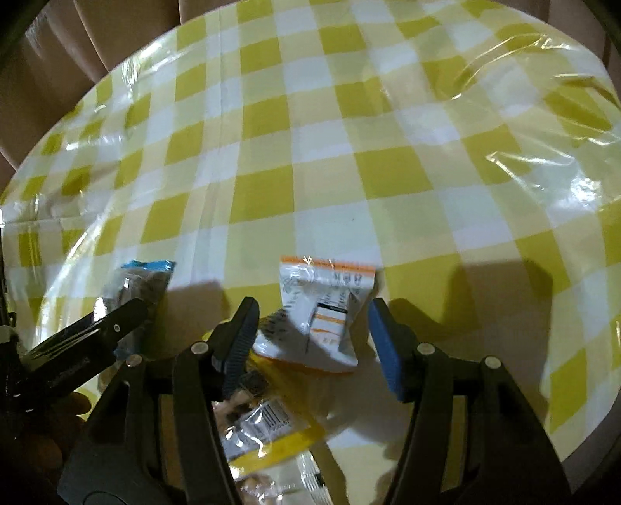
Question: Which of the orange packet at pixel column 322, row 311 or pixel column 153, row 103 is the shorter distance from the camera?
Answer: the orange packet at pixel column 322, row 311

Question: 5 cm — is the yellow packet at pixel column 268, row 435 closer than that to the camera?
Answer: nope

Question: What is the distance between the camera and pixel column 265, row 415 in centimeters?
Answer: 10 cm

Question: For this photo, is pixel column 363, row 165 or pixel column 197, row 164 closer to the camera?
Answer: pixel column 363, row 165

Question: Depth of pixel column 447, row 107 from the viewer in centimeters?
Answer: 19 cm

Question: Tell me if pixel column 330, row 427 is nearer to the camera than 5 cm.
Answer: nope

